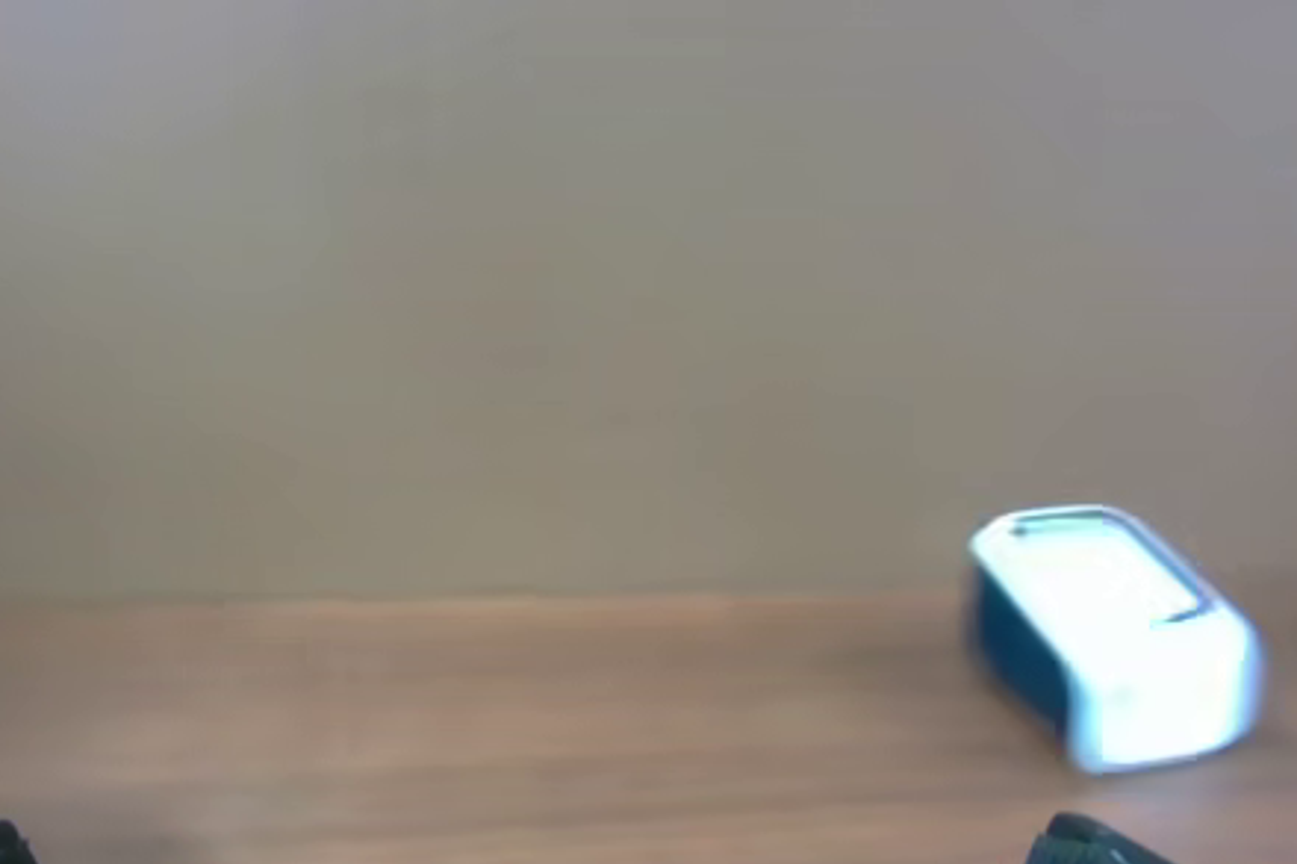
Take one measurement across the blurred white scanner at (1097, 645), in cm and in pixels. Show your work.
Real span ≈ 10.7 cm
Edges: (1030, 709), (1187, 562)
Span in the image = √((1187 - 1030)² + (709 - 562)²) = 215 px
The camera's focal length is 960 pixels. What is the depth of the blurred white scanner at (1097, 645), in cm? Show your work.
Distance from the camera = focal length · real span / span in the image = 960 · 10.7 / 215 = 47.8 cm
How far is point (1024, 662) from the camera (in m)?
0.494
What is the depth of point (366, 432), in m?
0.618
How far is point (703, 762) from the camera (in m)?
0.469
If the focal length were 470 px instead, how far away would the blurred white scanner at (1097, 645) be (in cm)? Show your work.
Distance from the camera = focal length · real span / span in the image = 470 · 10.7 / 215 = 23.4 cm
